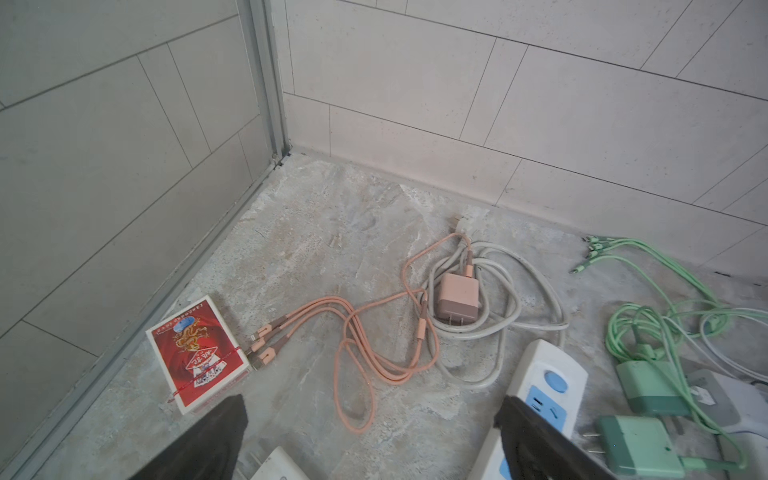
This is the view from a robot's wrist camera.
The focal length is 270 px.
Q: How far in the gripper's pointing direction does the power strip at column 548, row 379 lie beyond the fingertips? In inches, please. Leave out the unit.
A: 4.3
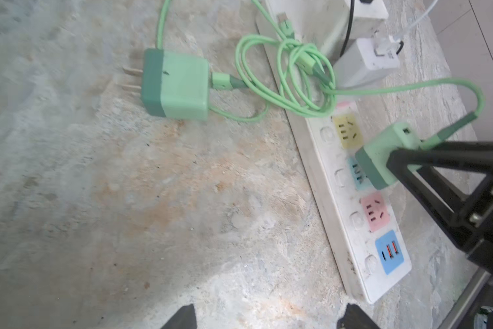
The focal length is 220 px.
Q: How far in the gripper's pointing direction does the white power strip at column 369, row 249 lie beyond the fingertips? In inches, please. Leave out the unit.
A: 4.2
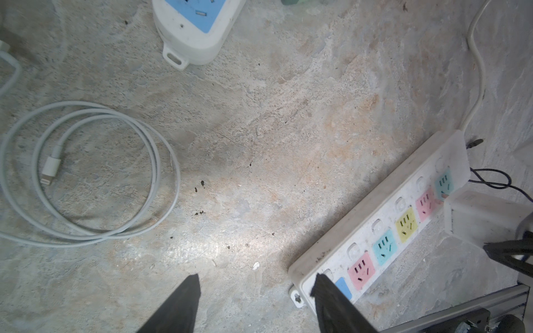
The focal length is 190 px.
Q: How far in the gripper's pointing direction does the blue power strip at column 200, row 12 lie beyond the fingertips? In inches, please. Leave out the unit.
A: 4.2
